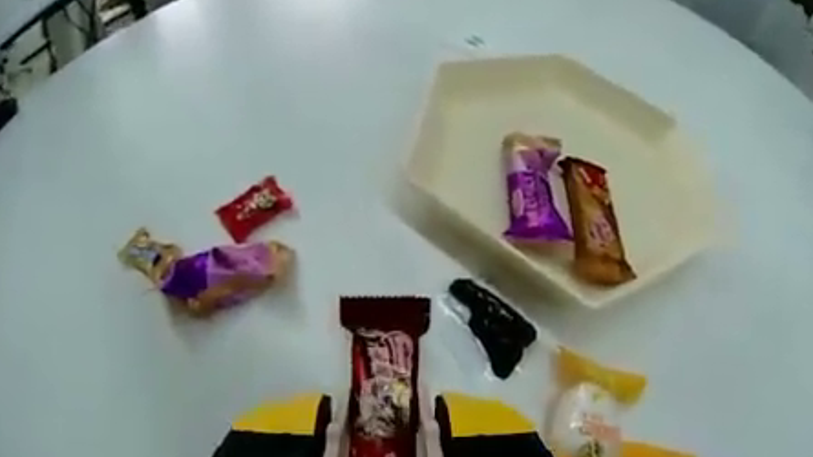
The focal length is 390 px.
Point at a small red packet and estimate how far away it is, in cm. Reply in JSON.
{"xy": [253, 207], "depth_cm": 21.6}
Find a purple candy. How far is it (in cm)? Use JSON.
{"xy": [225, 275], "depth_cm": 17.8}
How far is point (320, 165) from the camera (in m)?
0.249
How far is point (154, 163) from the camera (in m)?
0.259
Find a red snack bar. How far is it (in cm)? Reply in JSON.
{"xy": [382, 404], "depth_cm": 12.6}
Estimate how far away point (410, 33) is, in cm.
36.1
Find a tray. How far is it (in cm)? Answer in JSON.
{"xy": [455, 103], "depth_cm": 26.8}
